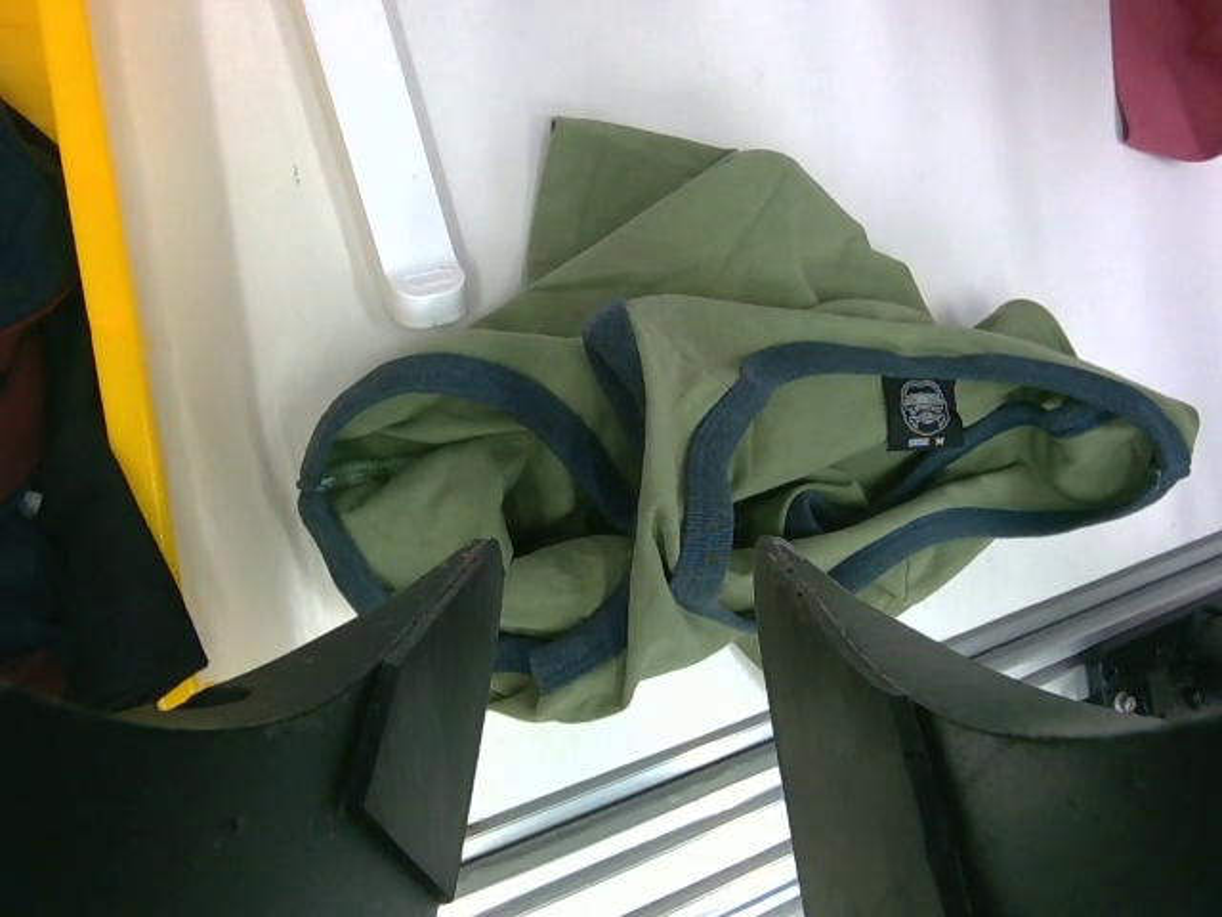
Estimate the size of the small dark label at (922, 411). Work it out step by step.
True span ≈ 3.1 cm
Endpoints: (920, 379), (926, 448)
Span in pixels = sqrt((926 - 920)^2 + (448 - 379)^2) = 69 px
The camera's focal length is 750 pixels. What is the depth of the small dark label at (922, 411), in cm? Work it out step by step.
Distance from the camera = focal length * true span / span in pixels = 750 * 3.1 / 69 = 33.7 cm
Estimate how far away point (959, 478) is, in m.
0.359
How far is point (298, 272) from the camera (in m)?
0.286
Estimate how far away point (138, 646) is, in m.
0.206
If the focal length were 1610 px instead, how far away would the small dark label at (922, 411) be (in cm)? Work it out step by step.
Distance from the camera = focal length * true span / span in pixels = 1610 * 3.1 / 69 = 72.3 cm
